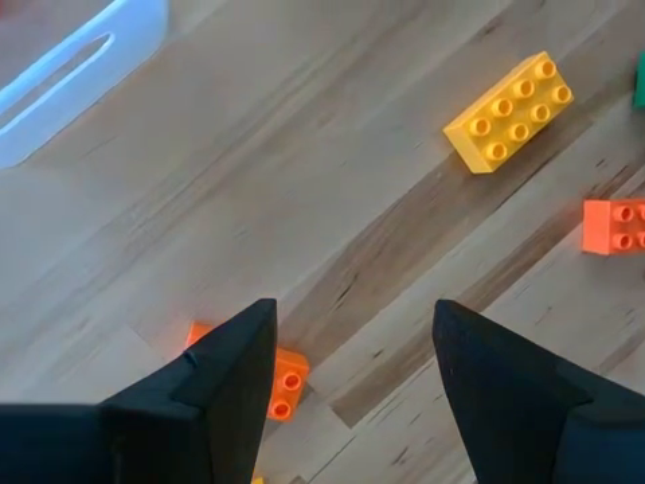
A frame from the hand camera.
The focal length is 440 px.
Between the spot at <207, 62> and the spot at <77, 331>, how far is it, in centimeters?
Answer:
14.7
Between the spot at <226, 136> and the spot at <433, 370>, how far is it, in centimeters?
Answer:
17.5
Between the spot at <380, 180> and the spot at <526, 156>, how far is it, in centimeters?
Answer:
9.0
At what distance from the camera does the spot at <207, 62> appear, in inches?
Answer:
8.4
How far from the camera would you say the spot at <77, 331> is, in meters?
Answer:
0.214
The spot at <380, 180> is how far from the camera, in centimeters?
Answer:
23.6
